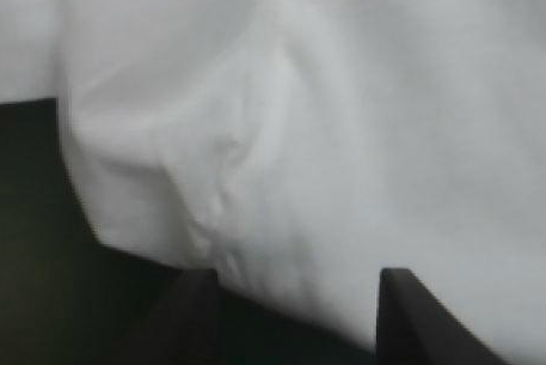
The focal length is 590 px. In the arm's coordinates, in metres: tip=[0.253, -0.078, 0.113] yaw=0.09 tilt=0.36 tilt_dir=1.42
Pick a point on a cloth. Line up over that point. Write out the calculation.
Cloth: pixel (314, 91)
Spot straight below the gripper: (294, 278)
Gap right in the image ≈ 0.007 m
Gap up in the image ≈ 0.048 m
Image right, in the arm's axes = (cos(yaw), sin(yaw)) = (cos(0.09), sin(0.09)) = (0.996, 0.090)
Image up, in the arm's axes = (-sin(yaw), cos(yaw)) = (-0.090, 0.996)
Move = gap right × image right + gap up × image up = 0.007 × (0.996, 0.090) + 0.048 × (-0.090, 0.996) = (0.003, 0.048) m
Target = tip + move = (0.253, -0.078) + (0.003, 0.048) = (0.256, -0.030) m
Distance to move = √(0.003² + 0.048²) = 0.048 m
Already lined up (within 0.02 m)? 0.048 ≥ 0.02, so no
